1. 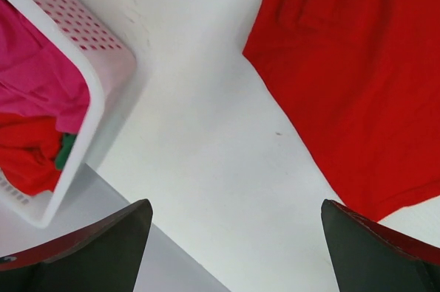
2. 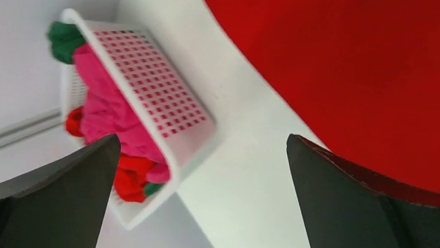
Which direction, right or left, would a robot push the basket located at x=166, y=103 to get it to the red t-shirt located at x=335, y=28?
right
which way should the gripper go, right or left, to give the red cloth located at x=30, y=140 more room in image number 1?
right
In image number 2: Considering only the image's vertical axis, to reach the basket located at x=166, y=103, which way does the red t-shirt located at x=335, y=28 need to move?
down
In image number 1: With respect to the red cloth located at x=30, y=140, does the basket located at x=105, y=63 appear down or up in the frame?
up
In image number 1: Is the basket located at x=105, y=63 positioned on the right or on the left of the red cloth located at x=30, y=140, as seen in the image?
right
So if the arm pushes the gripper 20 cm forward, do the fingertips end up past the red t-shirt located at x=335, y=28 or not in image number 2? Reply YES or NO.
YES
